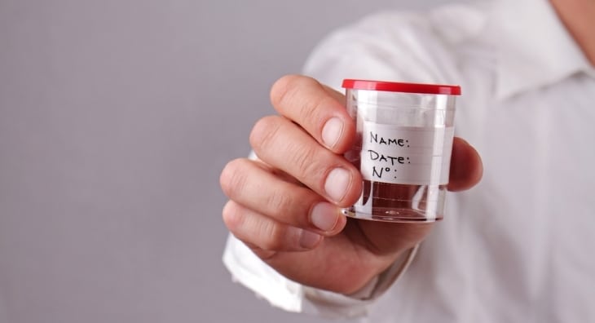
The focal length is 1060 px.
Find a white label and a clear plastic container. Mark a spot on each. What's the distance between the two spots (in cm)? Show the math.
White label: at (406, 154), depth: about 52.6 cm
Clear plastic container: at (402, 148), depth: about 52.6 cm
Gap across the image: about 0.4 cm
Depth gap = 52.6 - 52.6 = 0.0 cm
Total distance = sqrt(gap across the image^2 + depth gap^2) = sqrt(0.4^2 + 0.0^2) = 0.4 cm
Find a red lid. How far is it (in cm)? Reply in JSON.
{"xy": [402, 87], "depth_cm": 51.3}
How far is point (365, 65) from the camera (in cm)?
77.3
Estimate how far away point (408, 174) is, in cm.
52.9
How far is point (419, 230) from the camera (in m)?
0.644
